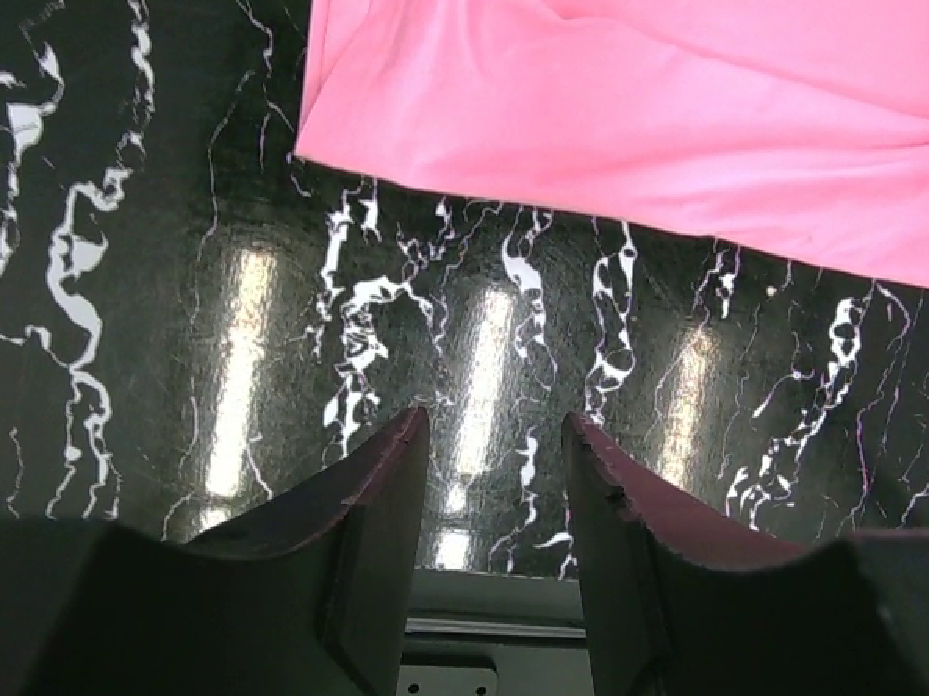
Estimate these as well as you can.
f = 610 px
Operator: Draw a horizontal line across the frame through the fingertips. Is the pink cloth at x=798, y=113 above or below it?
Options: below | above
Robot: above
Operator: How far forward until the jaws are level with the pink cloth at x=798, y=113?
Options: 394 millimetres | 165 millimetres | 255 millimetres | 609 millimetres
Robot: 255 millimetres
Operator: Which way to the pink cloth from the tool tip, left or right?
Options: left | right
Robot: right
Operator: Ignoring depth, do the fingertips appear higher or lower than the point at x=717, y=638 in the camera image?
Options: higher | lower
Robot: higher
